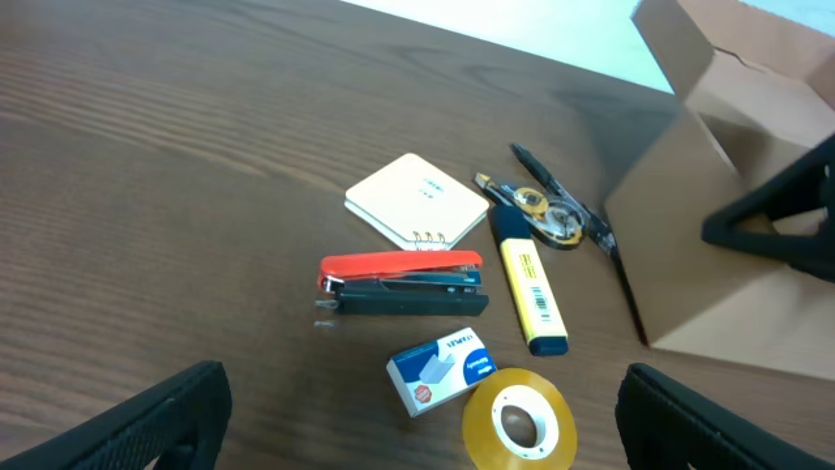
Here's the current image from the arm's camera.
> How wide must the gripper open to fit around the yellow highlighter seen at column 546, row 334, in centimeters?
2.6 cm.
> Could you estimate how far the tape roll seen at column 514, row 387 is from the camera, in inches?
8.7 in.
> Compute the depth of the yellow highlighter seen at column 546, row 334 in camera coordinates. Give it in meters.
0.253 m.
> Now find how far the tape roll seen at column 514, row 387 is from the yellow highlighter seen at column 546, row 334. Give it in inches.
1.8 in.
